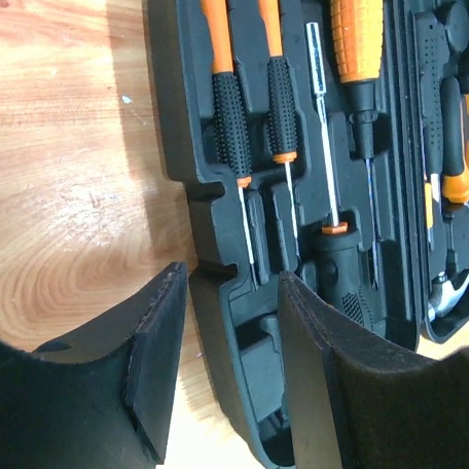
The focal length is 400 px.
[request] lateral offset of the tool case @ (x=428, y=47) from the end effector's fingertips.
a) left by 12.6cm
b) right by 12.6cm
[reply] b
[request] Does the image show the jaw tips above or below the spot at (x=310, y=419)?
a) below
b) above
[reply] b
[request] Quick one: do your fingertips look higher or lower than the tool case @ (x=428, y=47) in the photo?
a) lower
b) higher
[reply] a
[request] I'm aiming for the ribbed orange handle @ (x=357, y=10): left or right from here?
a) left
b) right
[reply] b
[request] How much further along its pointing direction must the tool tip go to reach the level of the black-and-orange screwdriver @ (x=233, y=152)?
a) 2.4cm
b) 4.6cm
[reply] b
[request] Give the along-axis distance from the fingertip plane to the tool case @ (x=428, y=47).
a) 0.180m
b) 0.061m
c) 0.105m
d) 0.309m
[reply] a
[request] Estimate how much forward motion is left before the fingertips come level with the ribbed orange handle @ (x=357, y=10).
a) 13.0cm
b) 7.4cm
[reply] a
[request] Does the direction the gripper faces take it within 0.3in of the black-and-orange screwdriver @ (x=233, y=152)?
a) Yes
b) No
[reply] b
